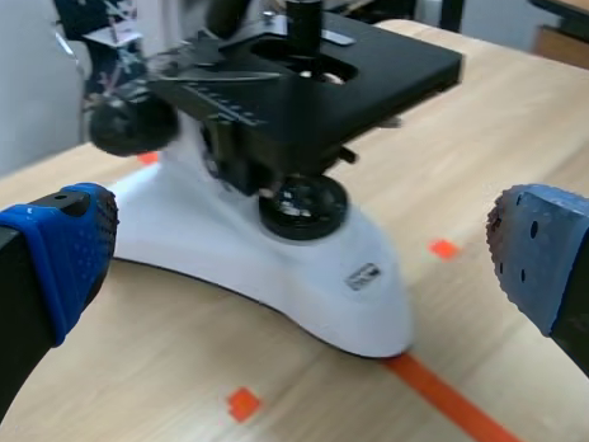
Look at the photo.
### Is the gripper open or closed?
The gripper is open, with its fingers wide apart.

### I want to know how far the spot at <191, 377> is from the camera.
13.5 inches

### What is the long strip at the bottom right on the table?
Orange-red tape

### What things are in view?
Microscope, wooden table, orange-red tape, gripper fingers

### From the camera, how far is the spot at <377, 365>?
13.8 inches

